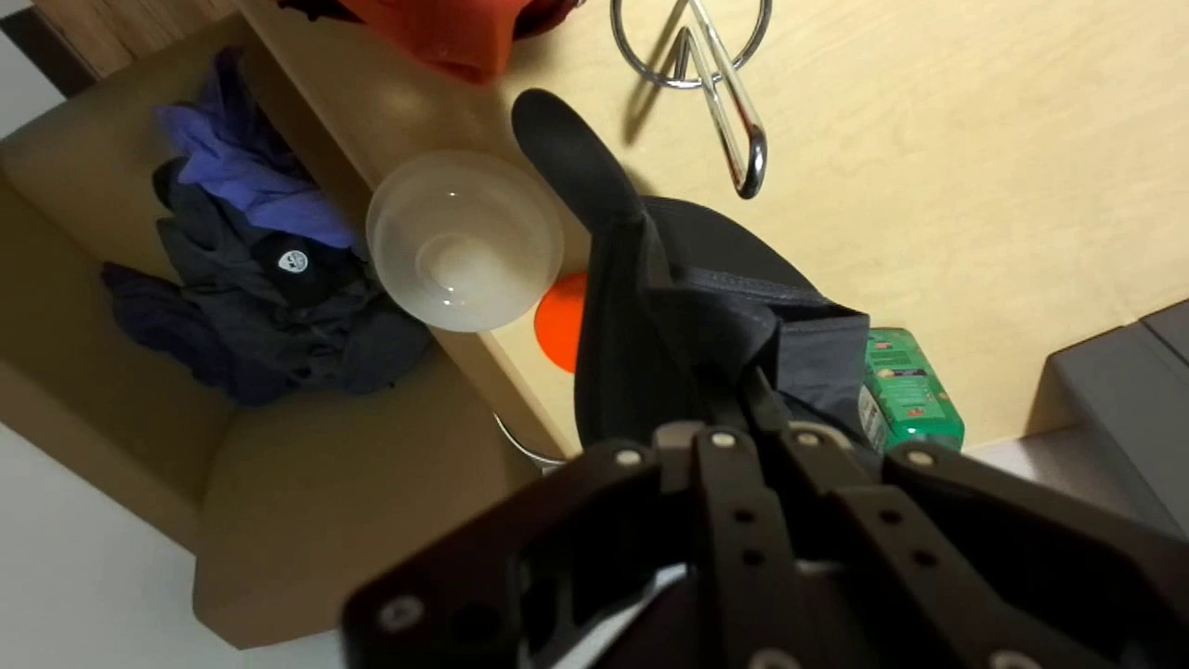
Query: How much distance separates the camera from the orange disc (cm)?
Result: 74.4
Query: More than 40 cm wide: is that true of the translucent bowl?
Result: Nope.
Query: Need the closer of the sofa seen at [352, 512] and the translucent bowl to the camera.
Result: translucent bowl
